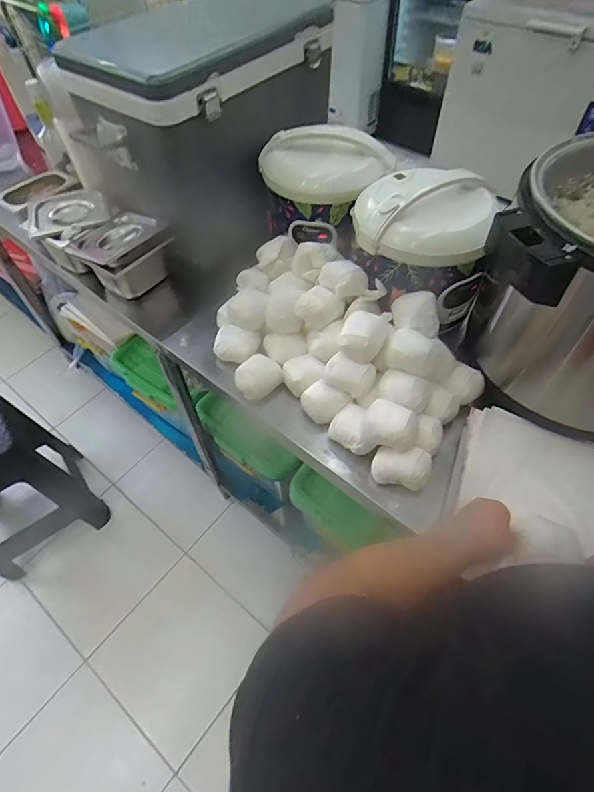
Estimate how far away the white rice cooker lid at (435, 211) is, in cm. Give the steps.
Edge pixels: (351, 211), (501, 211)
Actual size ≈ 24.8 cm
Apparent size = 501 - 351 = 150 px
Focal length ≈ 430 px
Distance = focal length * actual size / apparent size = 430 * 24.8 / 150 = 71.1 cm
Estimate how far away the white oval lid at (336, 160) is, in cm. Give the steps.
Edge pixels: (258, 162), (396, 167)
Actual size ≈ 25.9 cm
Apparent size = sqrt((396 - 258)^2 + (167 - 162)^2) = 138 px
Distance = focal length * actual size / apparent size = 430 * 25.9 / 138 = 80.7 cm
